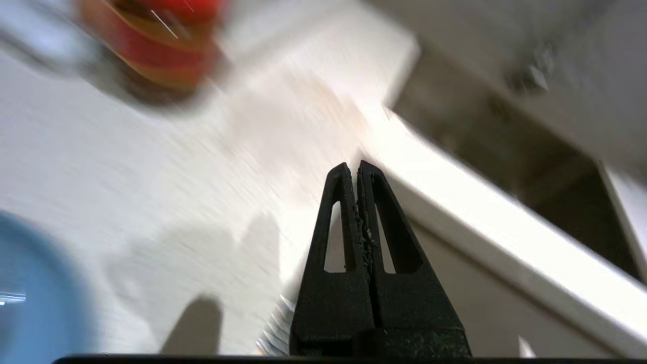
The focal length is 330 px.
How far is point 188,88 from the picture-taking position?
322 mm

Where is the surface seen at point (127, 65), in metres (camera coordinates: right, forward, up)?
(-0.178, 0.294, 0.111)

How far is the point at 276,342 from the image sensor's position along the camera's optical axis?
227mm

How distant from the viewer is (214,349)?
21.2cm

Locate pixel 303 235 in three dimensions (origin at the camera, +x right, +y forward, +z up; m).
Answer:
(-0.018, 0.282, -0.040)

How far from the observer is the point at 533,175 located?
0.842 meters

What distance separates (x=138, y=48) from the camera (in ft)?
0.913

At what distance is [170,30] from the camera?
11.02 inches

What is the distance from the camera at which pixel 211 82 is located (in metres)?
0.354

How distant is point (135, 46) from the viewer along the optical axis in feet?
0.911

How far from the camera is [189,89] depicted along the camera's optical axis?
325 millimetres
